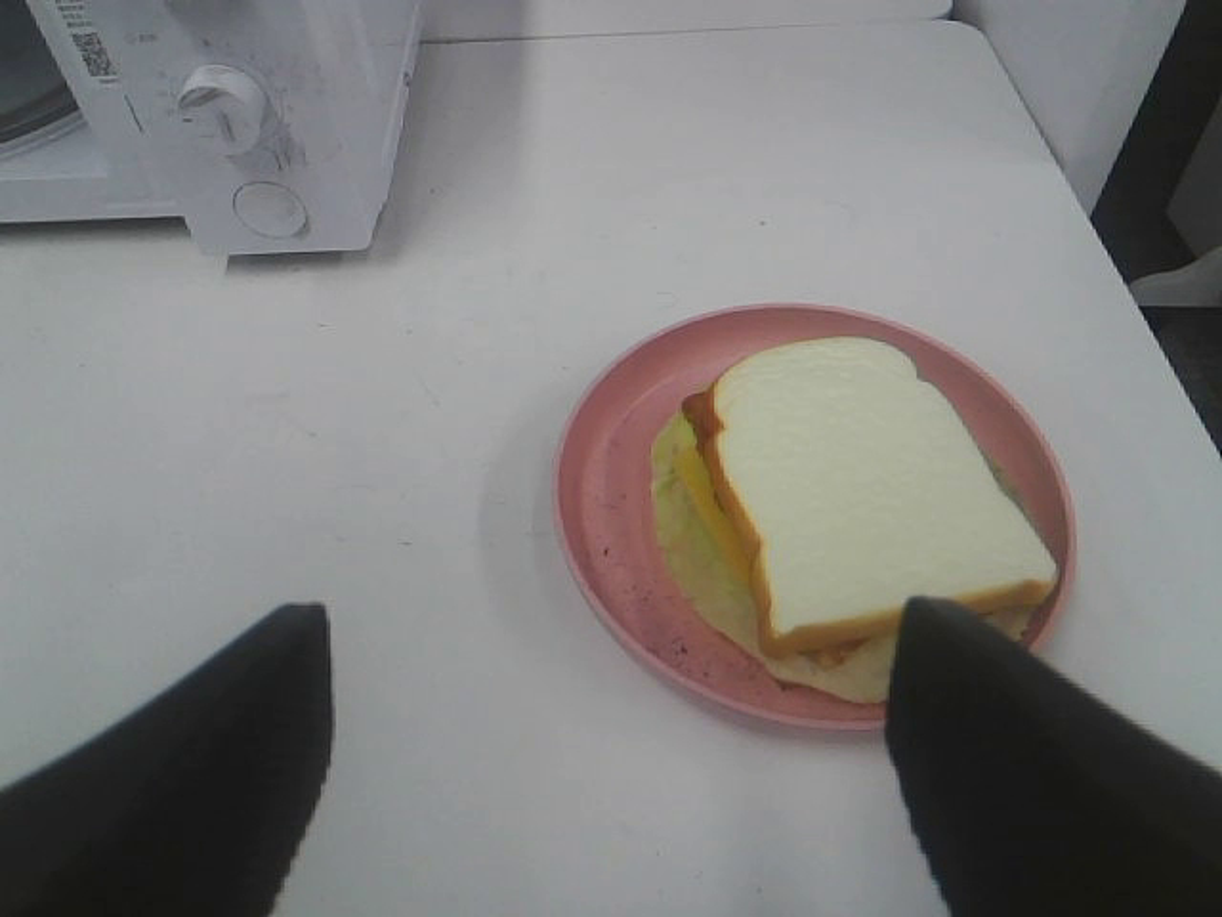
<question>How much jaw opening does the round button seen at [270, 209] require? Roughly is fine.</question>
<answer>~4 cm</answer>
<question>For this image, determine the depth of the microwave. Roughly is fine.</question>
<answer>~44 cm</answer>
<question>In terms of depth, which comes first from the camera: the round button seen at [270, 209] or the pink plate?</question>
<answer>the pink plate</answer>
